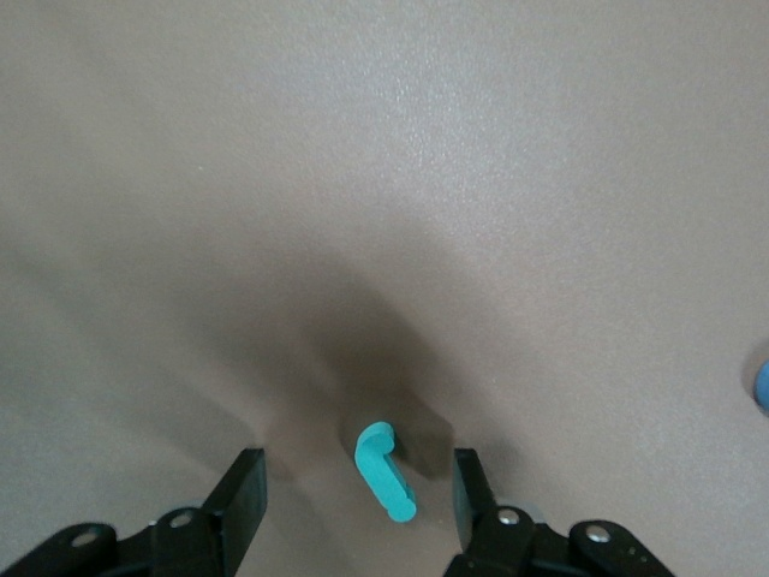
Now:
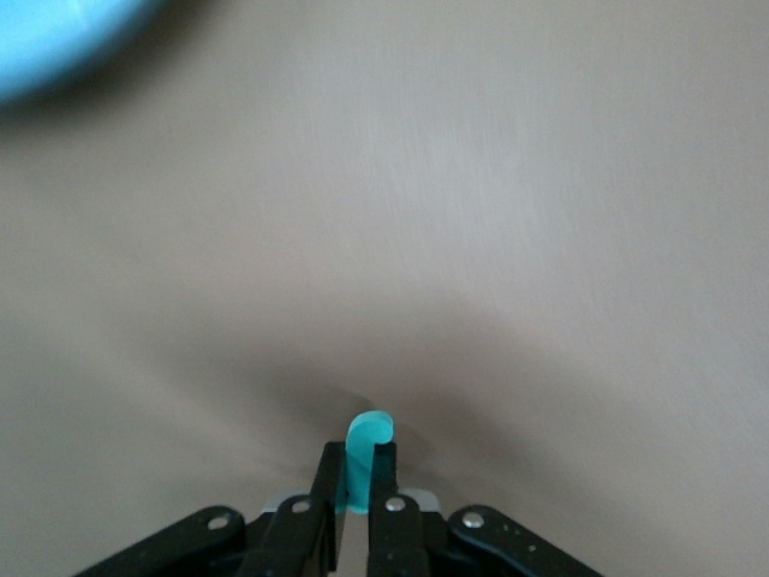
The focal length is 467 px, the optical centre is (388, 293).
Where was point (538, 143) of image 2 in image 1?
[621, 28]
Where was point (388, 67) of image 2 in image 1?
out of view
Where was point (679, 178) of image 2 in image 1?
[742, 122]
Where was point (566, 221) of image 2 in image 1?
[615, 127]
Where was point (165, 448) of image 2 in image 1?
[89, 233]
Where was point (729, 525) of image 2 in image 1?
[644, 475]
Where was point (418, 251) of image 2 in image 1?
[451, 103]
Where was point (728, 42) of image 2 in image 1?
out of view
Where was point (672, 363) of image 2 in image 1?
[658, 309]
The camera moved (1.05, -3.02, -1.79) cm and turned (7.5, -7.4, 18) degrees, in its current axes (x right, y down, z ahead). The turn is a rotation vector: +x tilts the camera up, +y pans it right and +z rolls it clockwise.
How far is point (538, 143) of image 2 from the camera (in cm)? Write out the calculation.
Same point in image 1: (621, 28)
Lens distortion: small
Corrected for the turn = (621, 28) rotated by (-7.5, 7.4, -18) degrees = (594, 24)
Parallax in y = 24 - 143 = -119 px
Pixels from centre = 24 - 293 = -269 px
Depth = (focal length × move down - pixels from centre × move ahead) / parallax = (467 × (-3.02) - (-269) × (-1.79)) / (-119) = (-1410.34 - 481.51) / (-119) = -1891.85 / (-119) = 15.9 cm
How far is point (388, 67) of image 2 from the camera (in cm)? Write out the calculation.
Same point in image 1: out of view, so can't triangulate
Depth by eye ≈ 15.8 cm
